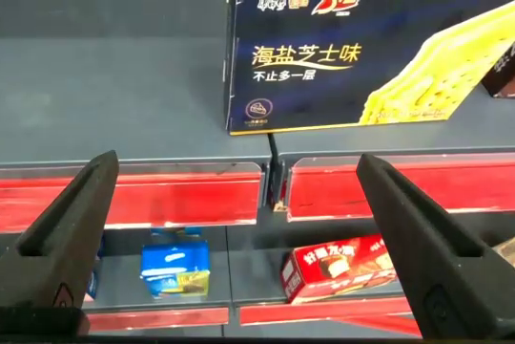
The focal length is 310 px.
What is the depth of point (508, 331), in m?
0.06
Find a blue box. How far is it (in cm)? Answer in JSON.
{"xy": [175, 263], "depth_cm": 42.7}
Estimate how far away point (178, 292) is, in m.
0.48
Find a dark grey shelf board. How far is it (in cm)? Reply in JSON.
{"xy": [68, 80], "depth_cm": 24.1}
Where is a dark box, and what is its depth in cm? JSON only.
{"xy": [339, 62], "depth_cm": 17.1}
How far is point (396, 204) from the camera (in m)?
0.10
